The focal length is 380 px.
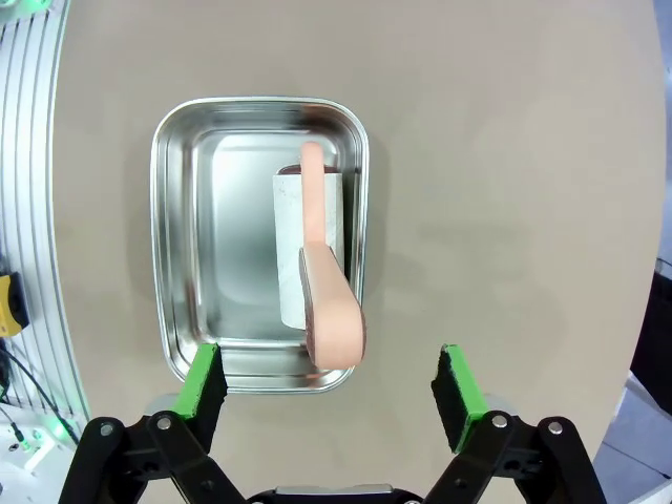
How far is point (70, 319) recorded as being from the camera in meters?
0.27

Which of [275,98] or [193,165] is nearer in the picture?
[275,98]

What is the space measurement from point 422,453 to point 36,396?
567mm

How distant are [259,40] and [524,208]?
0.25 meters

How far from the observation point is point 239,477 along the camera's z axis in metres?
0.32

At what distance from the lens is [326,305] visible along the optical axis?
12.0 centimetres

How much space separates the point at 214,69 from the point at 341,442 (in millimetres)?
329

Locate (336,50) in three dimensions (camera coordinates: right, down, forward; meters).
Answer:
(-0.001, -0.152, 0.250)

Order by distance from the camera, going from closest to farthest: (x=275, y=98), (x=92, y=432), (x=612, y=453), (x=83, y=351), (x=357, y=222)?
(x=92, y=432), (x=275, y=98), (x=357, y=222), (x=83, y=351), (x=612, y=453)

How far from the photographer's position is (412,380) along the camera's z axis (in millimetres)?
314

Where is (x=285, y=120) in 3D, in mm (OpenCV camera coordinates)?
(-35, -93, 242)

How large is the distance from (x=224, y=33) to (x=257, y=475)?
385mm

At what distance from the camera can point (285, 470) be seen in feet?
1.06

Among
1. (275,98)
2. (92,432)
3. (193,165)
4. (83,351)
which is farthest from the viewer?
(83,351)

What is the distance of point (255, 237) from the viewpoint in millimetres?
273

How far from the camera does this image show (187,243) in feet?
0.86

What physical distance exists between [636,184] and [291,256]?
1.141 ft

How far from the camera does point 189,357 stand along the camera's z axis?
24.9 cm

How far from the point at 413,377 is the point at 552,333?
14.5 centimetres

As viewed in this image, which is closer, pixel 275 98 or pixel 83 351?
pixel 275 98

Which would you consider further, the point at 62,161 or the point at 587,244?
the point at 587,244

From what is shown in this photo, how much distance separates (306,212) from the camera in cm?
21.1

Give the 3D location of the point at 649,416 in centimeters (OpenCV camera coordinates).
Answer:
(157.0, 79.4, 133.0)
